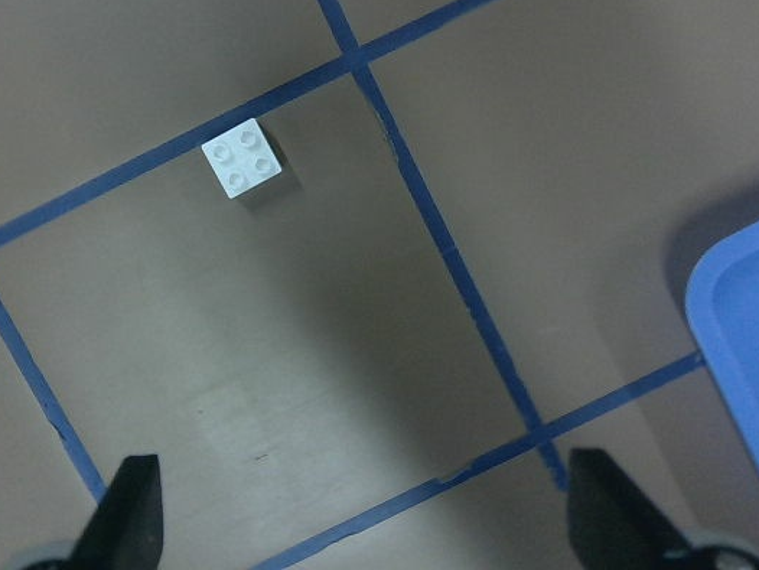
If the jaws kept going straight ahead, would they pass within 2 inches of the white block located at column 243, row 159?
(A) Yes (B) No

(B)

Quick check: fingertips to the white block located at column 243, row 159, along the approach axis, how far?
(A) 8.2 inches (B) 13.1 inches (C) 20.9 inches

(A)

